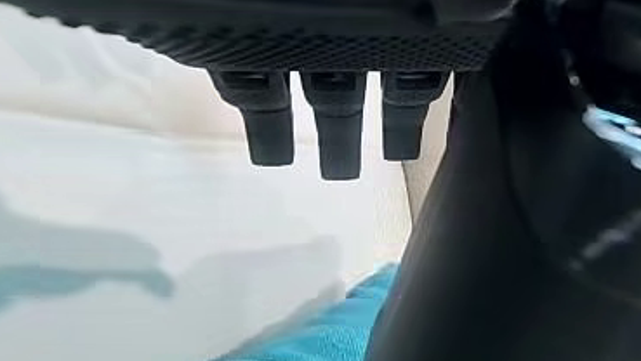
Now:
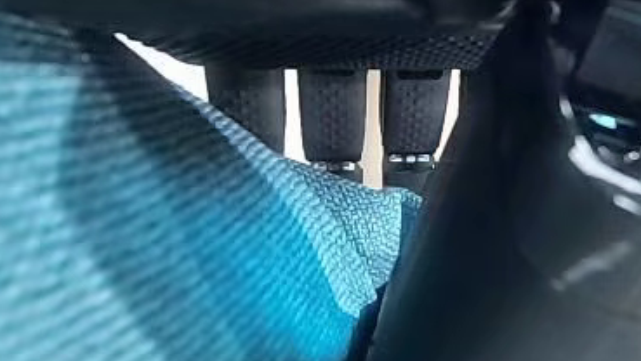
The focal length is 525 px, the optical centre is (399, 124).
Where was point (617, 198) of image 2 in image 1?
moved
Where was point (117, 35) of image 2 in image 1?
on the gripper
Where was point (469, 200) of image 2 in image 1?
on the gripper
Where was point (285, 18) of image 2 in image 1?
on the gripper
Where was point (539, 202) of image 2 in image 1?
on the gripper
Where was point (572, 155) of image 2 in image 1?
moved
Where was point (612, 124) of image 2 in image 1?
moved
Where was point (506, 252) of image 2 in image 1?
on the gripper
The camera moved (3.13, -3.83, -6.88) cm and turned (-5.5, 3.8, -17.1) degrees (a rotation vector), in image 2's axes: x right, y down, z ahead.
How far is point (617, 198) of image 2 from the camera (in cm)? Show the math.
Match in image 1: it moved, so can't triangulate
Estimated depth ≈ 6.2 cm
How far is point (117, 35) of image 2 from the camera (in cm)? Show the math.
Match in image 1: it moves with the camera, so can't triangulate
Estimated depth ≈ 7.5 cm
